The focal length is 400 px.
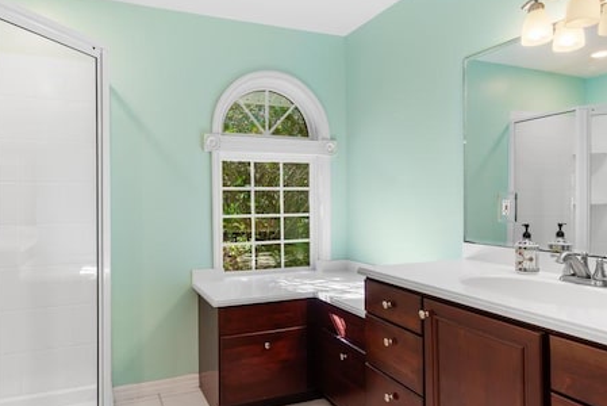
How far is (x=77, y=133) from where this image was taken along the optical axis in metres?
1.97

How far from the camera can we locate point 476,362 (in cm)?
139

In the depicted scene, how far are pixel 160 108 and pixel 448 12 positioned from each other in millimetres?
1786

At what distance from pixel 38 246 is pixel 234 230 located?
128 centimetres

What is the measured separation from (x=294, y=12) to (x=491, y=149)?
155 cm

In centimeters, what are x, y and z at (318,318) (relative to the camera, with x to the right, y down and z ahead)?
(7, 67, 242)

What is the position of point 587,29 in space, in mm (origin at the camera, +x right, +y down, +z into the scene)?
(1087, -677, 1651)

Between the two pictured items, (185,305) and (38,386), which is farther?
(185,305)

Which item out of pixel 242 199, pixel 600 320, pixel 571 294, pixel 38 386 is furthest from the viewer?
pixel 242 199

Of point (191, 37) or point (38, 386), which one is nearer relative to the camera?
point (38, 386)

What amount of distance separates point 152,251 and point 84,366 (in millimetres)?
752

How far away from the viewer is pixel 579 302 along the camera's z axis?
5.10ft

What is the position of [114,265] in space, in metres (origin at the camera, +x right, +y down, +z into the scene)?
(-1.18, 0.39, 2.41)

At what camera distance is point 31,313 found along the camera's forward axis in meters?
1.93

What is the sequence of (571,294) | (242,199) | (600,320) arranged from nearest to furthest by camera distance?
(600,320), (571,294), (242,199)

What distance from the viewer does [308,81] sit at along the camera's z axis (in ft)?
9.89

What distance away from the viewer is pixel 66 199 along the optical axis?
1.99 metres

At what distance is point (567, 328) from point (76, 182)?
2.10 metres

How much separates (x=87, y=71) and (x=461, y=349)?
209cm

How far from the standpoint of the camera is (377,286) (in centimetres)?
181

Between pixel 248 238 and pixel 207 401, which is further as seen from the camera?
pixel 248 238

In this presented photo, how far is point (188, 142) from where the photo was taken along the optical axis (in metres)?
2.62

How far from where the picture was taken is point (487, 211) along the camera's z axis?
2.05 m
